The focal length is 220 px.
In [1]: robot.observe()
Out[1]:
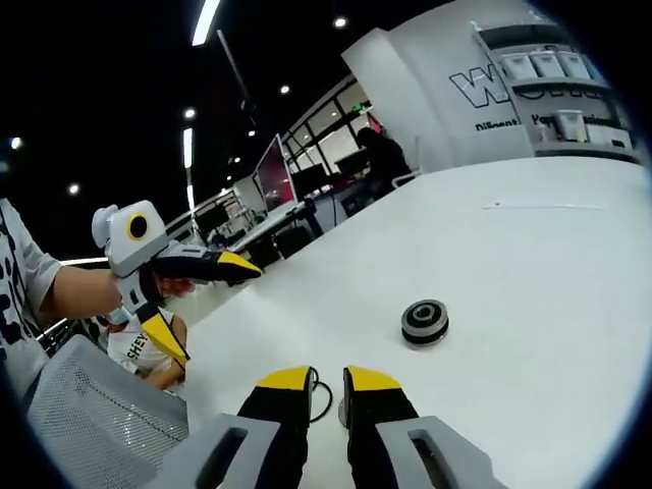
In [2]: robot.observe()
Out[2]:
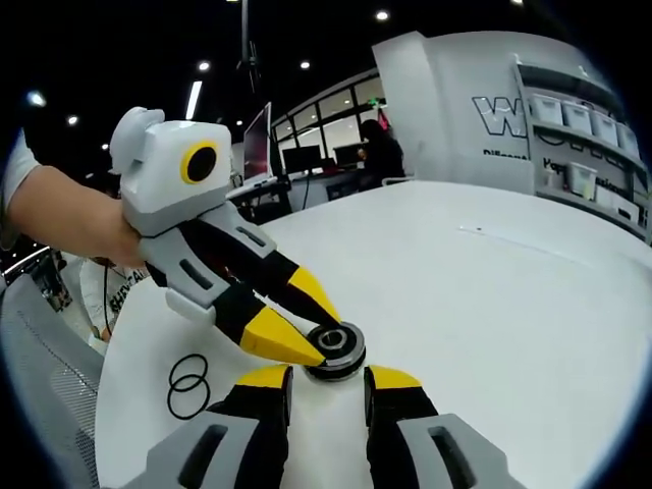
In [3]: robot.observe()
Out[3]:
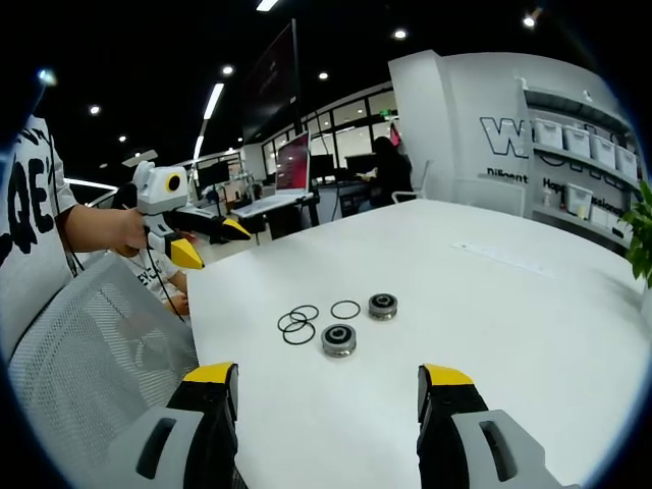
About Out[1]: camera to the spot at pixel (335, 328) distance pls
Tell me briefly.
About 0.24 meters.
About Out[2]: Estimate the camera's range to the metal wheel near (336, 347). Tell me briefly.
Approximately 0.13 meters.
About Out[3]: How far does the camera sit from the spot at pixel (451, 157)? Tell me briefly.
Close to 1.89 meters.
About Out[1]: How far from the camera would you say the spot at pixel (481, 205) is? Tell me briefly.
0.35 meters, roughly.
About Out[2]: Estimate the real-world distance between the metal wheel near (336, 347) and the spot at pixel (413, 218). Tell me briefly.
I'd say 0.36 meters.
